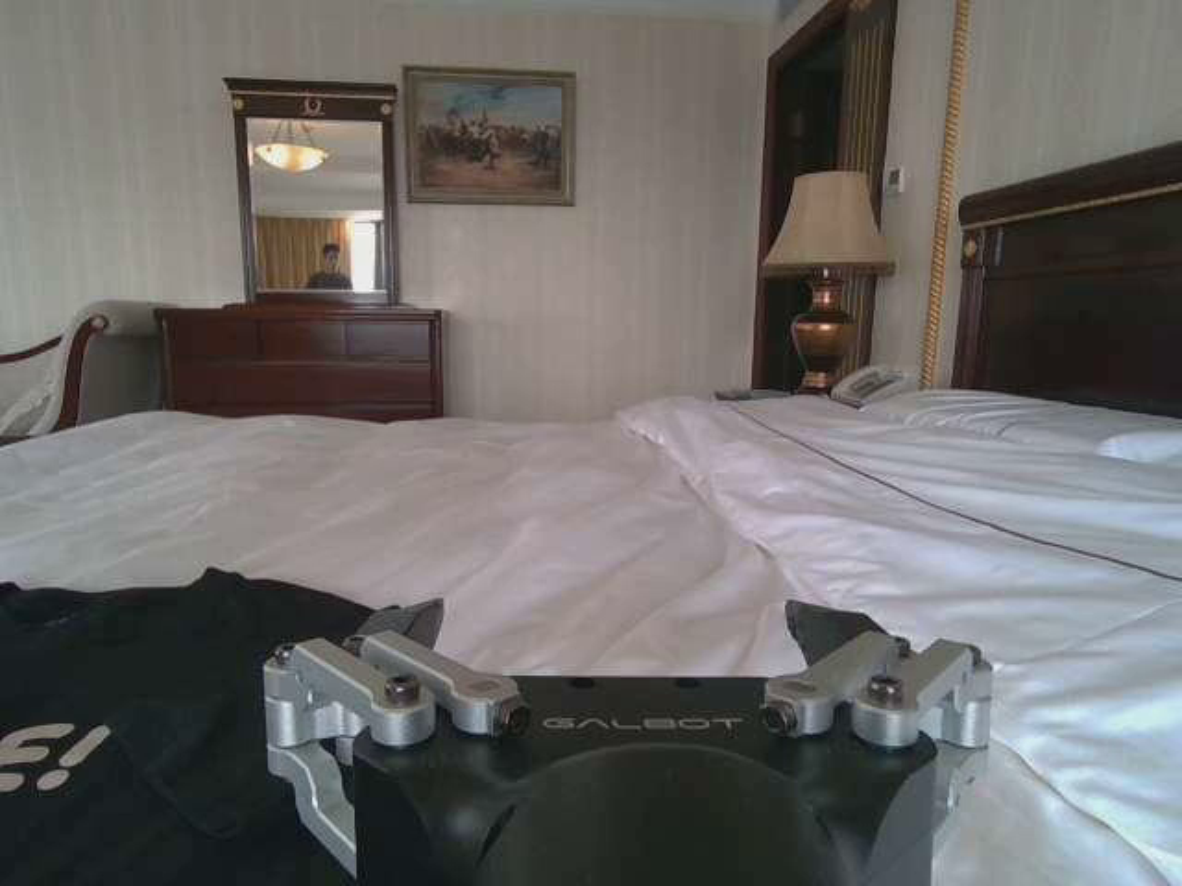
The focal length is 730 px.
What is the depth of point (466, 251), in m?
3.520
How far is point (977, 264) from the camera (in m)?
1.896
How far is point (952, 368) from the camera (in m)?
2.125
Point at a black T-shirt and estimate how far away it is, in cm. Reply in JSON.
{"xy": [111, 709], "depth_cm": 44.4}
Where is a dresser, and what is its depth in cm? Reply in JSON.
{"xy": [300, 360], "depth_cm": 305.8}
